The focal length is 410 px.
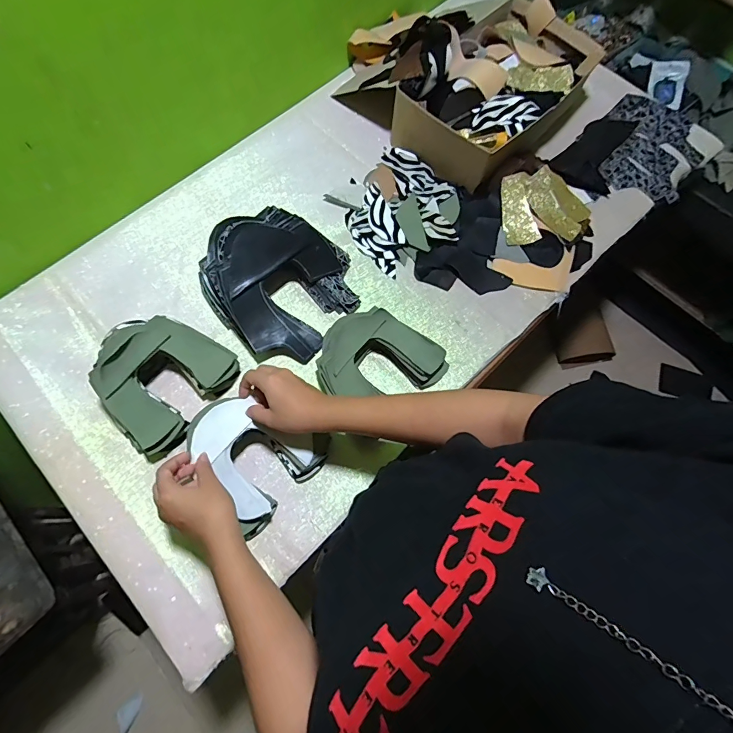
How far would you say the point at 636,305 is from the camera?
1.363m

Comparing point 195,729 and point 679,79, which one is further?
point 195,729

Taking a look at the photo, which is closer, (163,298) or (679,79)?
(163,298)

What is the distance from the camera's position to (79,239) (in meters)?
0.652

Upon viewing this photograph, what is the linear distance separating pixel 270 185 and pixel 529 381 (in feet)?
3.713

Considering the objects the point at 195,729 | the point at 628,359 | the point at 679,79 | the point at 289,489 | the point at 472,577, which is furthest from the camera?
the point at 628,359

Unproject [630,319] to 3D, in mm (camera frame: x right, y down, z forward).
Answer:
(917, -165, 1425)

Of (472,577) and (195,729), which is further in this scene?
(195,729)

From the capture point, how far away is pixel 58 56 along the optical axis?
468 millimetres

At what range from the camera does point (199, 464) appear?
489mm

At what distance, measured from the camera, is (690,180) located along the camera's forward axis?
841 mm

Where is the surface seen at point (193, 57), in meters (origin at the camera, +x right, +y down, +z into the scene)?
(-0.247, -0.441, 0.567)

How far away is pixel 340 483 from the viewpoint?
1.847 feet

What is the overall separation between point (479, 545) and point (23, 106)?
671mm

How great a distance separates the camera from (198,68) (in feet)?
1.913

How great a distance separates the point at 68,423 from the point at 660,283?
4.843 feet

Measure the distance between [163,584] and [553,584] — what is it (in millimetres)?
503

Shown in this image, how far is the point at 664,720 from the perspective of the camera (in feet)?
0.435

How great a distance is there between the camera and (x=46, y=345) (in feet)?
1.982

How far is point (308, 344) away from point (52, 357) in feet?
1.234

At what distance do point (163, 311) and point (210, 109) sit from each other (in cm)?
33.6

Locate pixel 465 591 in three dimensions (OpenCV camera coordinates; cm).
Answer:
(4.7, 10.6, 19.8)

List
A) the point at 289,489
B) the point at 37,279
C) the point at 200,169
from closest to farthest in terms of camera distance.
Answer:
the point at 289,489 → the point at 37,279 → the point at 200,169
